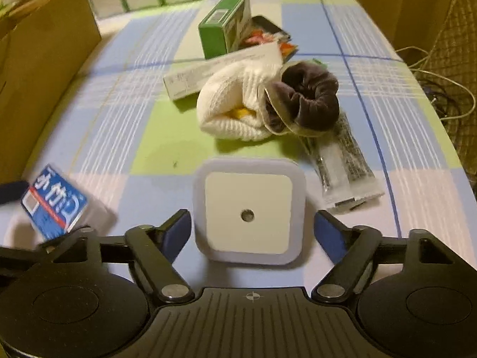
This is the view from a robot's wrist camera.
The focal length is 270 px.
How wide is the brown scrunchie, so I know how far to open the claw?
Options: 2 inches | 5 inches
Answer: 2 inches
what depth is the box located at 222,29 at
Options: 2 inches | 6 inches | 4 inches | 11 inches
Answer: 11 inches
